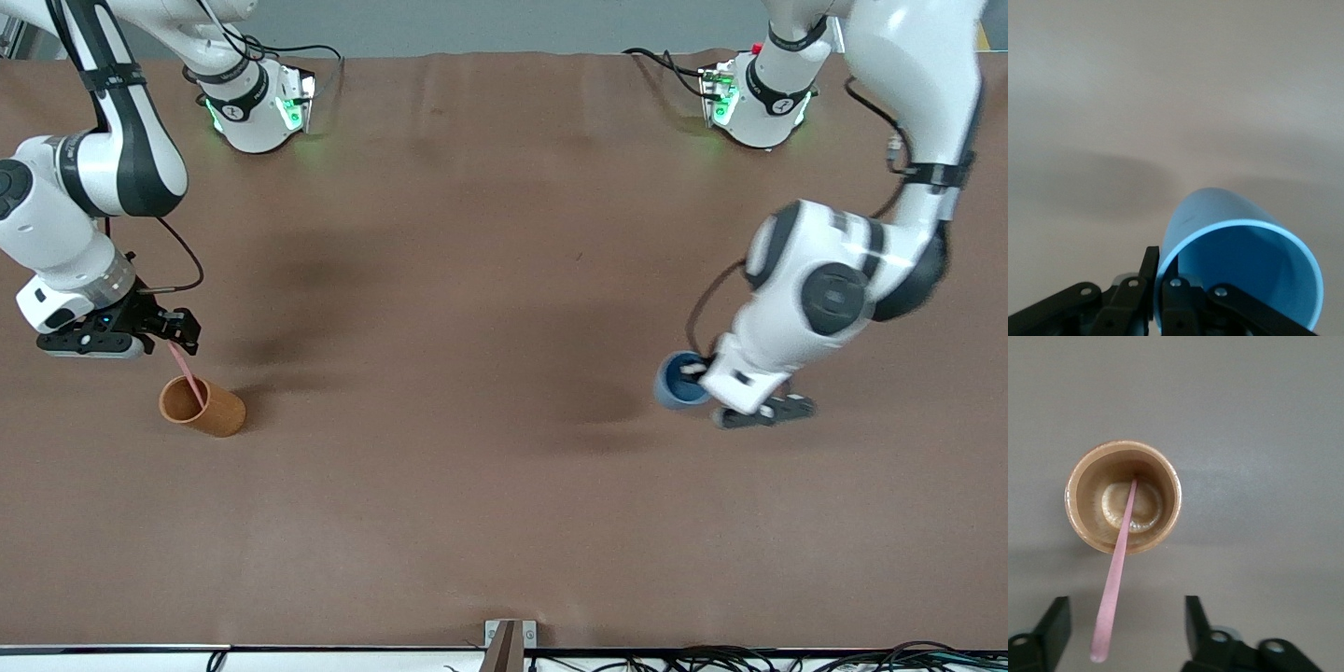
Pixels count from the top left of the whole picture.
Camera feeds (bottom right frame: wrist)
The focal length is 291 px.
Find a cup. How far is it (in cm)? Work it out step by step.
Position in the image: (1170, 518)
Endpoints: (1064, 495), (1180, 499)
Size in the image = sqrt((1180 - 1064)**2 + (499 - 495)**2) = 116 px
True size ~ 8.1 cm
Distance from the camera = focal length * true size / size in the image = 291 * 8.1 / 116 = 20.3 cm
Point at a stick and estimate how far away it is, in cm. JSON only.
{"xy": [1115, 572], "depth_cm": 15.1}
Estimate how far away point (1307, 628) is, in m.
0.317
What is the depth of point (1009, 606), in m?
0.323
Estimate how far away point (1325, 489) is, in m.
0.321
